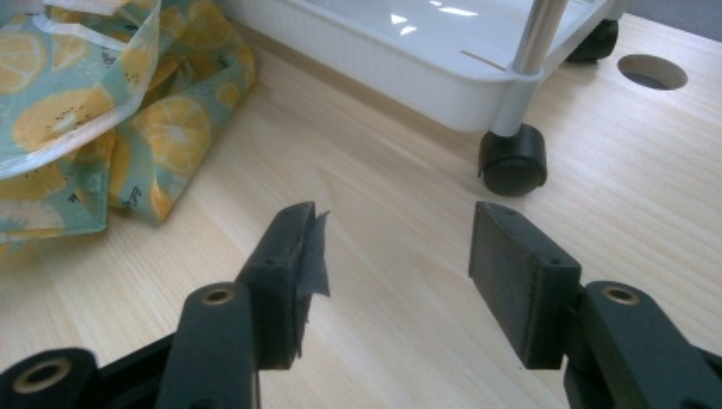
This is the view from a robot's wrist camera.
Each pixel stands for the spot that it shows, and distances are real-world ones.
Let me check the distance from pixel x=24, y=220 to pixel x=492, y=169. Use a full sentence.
A string stretched from pixel x=24, y=220 to pixel x=492, y=169 would measure 239 millimetres.

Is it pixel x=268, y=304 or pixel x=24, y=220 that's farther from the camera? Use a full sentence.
Measured from the camera, the farther of pixel x=268, y=304 and pixel x=24, y=220 is pixel x=24, y=220.

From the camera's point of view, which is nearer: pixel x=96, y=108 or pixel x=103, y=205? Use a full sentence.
The nearer to the camera, of pixel x=96, y=108 and pixel x=103, y=205, is pixel x=96, y=108.

